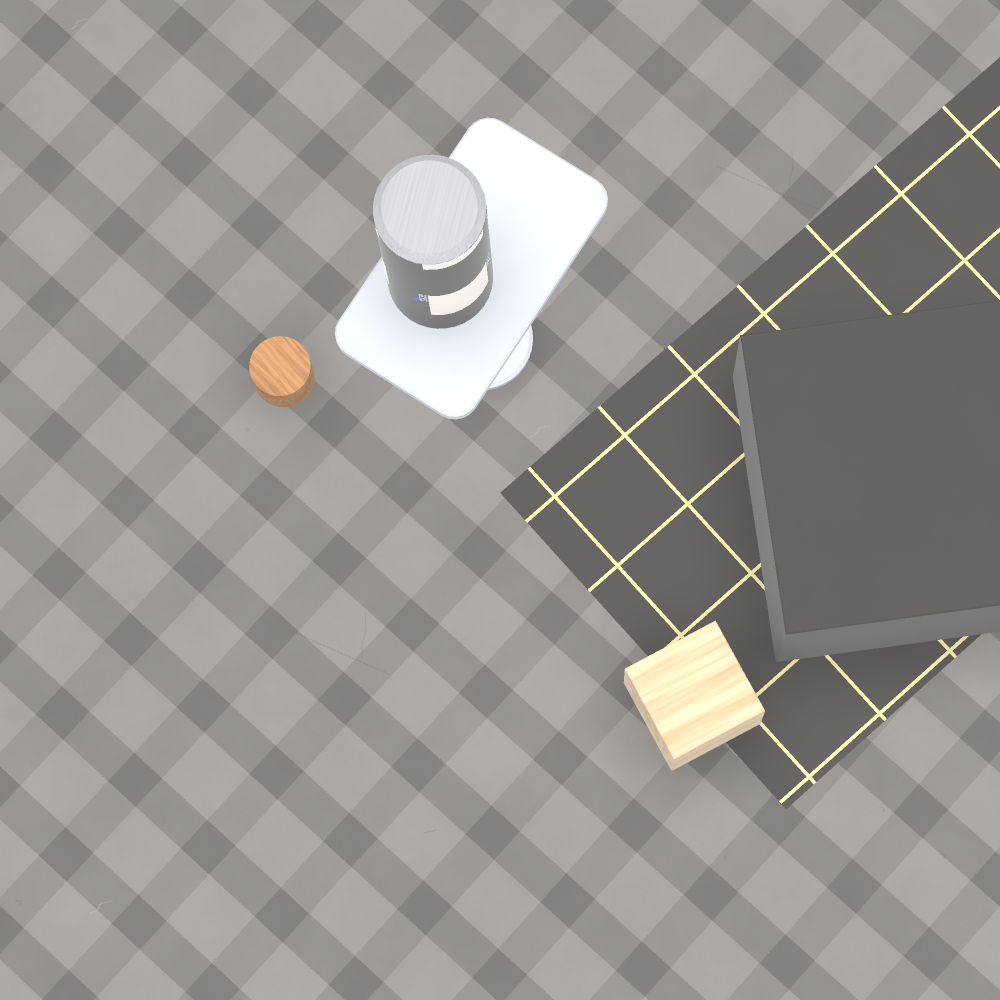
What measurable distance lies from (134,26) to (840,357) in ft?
1.48

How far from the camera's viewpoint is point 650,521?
1.91m

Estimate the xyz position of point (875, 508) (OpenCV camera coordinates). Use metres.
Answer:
(0.193, 0.004, 1.808)

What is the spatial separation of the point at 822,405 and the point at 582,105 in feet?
0.82

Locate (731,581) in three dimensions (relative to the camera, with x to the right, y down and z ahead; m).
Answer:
(0.125, 0.044, 1.901)

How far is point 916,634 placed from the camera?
6.101ft

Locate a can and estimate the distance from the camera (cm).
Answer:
[434,240], 163.7 cm

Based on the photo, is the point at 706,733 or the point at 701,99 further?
the point at 701,99

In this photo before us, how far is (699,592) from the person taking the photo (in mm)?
1900

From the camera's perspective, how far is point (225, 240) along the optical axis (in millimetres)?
1945

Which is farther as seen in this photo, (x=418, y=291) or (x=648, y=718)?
(x=648, y=718)

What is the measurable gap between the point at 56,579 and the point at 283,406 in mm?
155

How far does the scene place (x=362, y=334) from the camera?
1.77 meters

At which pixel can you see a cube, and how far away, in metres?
(693, 695), 1.835 metres

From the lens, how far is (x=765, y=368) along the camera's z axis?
5.981 ft

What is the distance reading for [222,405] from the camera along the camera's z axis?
6.321ft

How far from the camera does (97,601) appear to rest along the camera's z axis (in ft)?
6.26

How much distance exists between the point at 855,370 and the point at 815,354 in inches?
0.88
